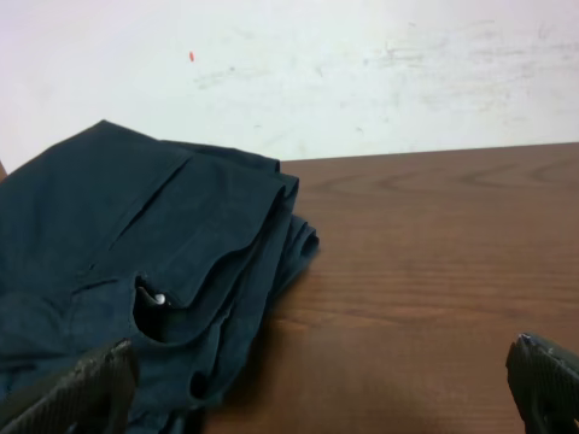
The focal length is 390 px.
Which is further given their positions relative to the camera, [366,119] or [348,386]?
[366,119]

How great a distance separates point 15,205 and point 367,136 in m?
0.425

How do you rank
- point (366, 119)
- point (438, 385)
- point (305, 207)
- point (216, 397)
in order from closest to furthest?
point (216, 397), point (438, 385), point (305, 207), point (366, 119)

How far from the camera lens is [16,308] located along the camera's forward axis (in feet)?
0.718

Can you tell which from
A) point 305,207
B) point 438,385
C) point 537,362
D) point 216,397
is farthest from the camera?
point 305,207

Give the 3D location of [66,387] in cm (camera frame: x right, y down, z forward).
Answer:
(-4.0, 3.1, 7.4)

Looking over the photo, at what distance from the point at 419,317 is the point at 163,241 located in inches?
8.23

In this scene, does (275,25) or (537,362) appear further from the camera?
(275,25)

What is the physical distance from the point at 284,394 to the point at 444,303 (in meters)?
0.153

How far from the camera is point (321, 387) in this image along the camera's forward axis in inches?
10.81

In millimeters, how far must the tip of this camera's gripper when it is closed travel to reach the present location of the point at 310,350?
220

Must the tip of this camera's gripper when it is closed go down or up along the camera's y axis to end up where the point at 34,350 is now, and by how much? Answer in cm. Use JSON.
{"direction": "down", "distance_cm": 3.3}

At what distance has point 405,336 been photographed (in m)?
0.300

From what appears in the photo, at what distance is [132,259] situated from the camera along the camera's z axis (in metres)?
0.280

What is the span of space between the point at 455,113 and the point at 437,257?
267 millimetres

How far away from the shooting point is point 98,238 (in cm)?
30.2

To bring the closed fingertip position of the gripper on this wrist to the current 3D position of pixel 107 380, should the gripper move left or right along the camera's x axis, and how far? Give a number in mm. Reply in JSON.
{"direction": "left", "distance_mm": 46}

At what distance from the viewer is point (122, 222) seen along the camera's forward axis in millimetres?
308

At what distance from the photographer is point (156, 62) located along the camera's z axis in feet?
1.756

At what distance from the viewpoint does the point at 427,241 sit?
397mm

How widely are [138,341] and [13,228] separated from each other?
193mm

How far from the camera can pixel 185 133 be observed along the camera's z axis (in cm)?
58.6

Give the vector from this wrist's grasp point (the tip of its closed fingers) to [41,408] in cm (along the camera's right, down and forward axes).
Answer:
(-4.8, -0.2, -2.7)

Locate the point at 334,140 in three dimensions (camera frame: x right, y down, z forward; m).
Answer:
(0.068, -0.113, 0.576)

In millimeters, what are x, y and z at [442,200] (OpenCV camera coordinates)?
(186, -20, 462)

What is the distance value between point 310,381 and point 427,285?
0.457 feet
